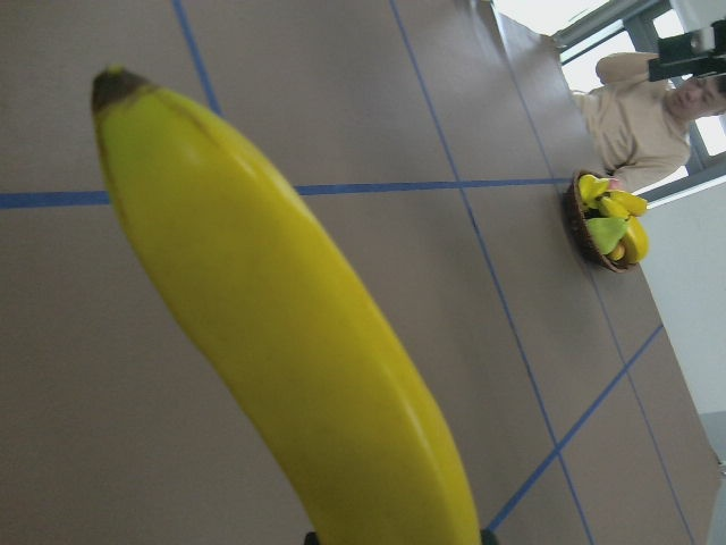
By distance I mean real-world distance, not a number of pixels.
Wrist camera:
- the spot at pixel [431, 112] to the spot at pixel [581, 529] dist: 625 millimeters.
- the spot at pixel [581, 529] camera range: 727 millimeters.
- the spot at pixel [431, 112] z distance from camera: 770 millimeters.
